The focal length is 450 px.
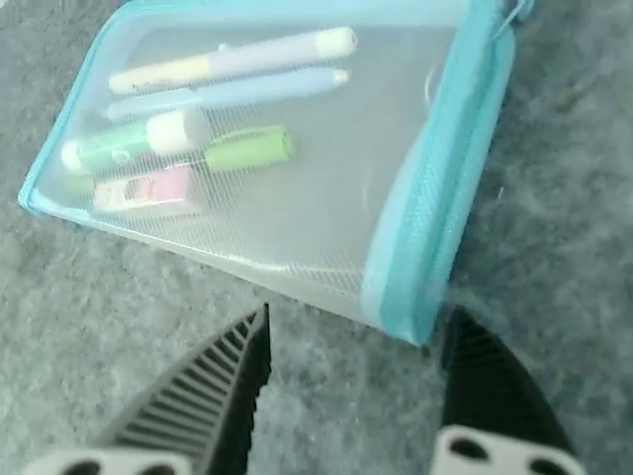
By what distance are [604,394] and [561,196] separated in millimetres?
56

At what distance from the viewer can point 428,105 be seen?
6.09 inches

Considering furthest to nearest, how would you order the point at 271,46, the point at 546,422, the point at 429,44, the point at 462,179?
the point at 271,46, the point at 429,44, the point at 462,179, the point at 546,422

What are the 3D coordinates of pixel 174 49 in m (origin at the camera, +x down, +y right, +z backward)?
(-0.092, -0.068, -0.218)

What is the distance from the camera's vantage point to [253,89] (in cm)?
19.0

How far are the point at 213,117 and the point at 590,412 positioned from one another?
0.17 meters

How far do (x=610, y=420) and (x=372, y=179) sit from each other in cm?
9.9

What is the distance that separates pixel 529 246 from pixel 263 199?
0.10m

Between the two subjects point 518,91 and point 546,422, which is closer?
point 546,422

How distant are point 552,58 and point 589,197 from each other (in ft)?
0.15

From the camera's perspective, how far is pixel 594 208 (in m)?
0.13

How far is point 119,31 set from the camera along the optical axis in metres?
0.24

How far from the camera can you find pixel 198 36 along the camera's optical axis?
0.21 metres

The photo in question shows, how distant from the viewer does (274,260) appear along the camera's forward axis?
0.17m

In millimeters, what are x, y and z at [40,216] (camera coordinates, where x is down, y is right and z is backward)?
(-13, -150, -244)

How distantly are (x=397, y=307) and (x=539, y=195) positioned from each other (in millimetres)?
56

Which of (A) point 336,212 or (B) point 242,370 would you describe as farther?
(A) point 336,212

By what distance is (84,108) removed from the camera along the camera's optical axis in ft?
0.78

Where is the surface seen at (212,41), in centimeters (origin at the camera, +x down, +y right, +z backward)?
(-9.2, -4.8, -20.7)

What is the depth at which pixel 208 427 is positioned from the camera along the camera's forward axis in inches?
3.21

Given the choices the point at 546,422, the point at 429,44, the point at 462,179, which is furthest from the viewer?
the point at 429,44

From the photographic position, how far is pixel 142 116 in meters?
0.22

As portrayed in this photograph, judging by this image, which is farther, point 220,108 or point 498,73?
point 220,108
